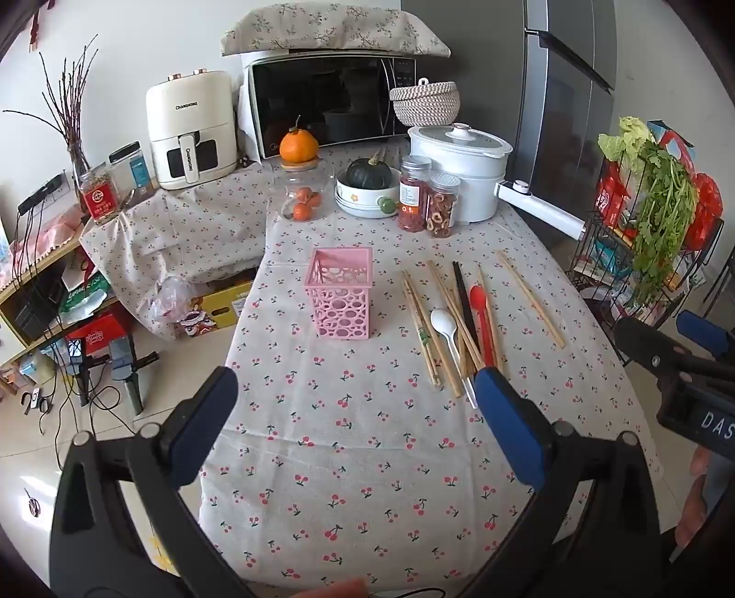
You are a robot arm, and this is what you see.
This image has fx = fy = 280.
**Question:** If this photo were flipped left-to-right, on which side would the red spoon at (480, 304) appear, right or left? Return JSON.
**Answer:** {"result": "left"}

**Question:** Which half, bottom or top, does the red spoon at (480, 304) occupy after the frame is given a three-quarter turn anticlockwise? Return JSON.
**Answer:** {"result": "bottom"}

